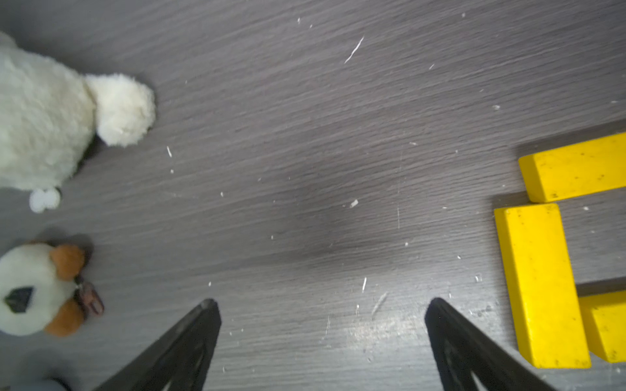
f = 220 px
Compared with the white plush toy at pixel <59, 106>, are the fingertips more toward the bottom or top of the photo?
The fingertips are nearer the bottom of the photo than the white plush toy at pixel <59, 106>.
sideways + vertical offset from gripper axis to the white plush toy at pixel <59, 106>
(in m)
Shift 0.20 m left and 0.06 m up.
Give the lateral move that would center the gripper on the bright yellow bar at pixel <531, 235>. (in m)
My estimate is 0.13 m right.
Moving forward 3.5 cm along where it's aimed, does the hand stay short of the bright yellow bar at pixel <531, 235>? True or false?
true
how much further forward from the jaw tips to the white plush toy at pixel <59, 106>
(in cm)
It's 12 cm.
